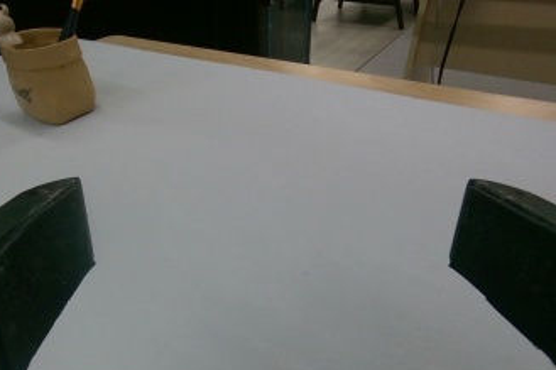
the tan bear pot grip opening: 3.0in
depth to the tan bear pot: 13.7in
